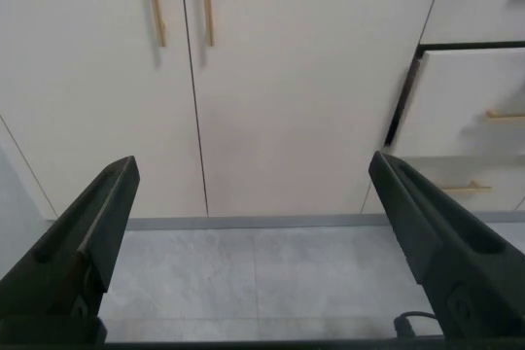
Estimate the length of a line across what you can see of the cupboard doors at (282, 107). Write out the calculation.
Real span ≈ 40.7 cm
Endpoints: (197, 107), (392, 107)
Apparent span = 392 - 197 = 195 px
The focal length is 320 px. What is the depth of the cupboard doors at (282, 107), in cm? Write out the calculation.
Depth = focal length × real span / apparent span = 320 × 40.7 / 195 = 66.8 cm
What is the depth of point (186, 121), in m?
0.667
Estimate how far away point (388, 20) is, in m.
0.544
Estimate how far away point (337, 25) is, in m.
0.547
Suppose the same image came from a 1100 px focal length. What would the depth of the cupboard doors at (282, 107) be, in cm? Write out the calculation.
Depth = focal length × real span / apparent span = 1100 × 40.7 / 195 = 229.6 cm
